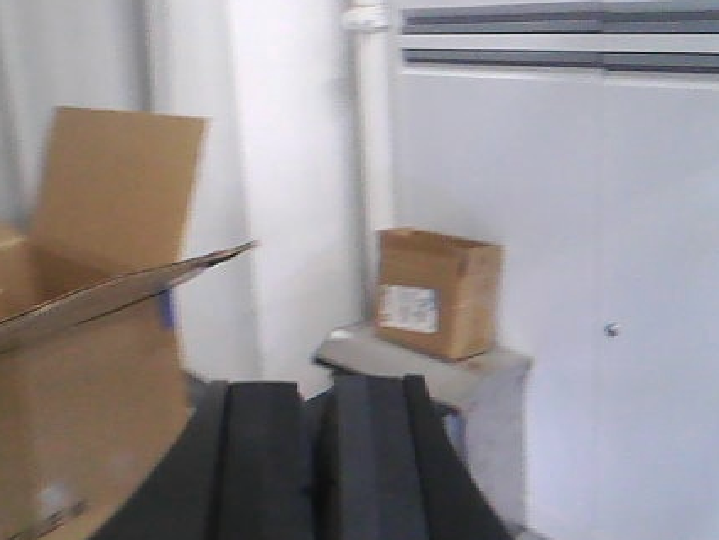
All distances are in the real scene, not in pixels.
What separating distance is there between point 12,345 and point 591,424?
0.956m

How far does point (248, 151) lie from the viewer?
1.634 m

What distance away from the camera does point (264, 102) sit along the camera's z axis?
64.17 inches

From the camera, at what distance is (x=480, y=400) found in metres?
1.415

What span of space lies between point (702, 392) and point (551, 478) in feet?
1.251

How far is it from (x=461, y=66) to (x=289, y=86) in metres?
0.392

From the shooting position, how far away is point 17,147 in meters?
1.417

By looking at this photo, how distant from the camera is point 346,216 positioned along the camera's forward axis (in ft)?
5.990

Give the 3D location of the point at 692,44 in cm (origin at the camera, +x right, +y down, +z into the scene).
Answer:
(43.8, -29.8, 111.6)

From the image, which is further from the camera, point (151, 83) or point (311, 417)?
point (151, 83)

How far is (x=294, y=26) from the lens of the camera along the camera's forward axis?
5.341 feet

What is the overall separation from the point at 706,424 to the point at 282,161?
90.1cm

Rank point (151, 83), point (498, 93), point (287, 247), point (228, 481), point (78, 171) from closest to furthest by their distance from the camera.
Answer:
point (228, 481)
point (78, 171)
point (498, 93)
point (151, 83)
point (287, 247)

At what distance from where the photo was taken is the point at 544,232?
1.397m

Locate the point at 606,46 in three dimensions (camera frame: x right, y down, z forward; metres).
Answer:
(0.355, -0.322, 1.209)

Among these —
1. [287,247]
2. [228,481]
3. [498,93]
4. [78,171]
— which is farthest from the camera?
[287,247]

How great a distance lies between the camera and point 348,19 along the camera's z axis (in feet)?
5.202

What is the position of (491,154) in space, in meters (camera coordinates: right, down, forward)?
(0.226, -0.199, 1.433)

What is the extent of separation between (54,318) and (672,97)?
853mm

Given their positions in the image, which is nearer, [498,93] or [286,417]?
[286,417]

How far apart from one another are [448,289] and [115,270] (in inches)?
22.36

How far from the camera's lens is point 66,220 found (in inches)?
49.41

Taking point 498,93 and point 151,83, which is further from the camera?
point 151,83
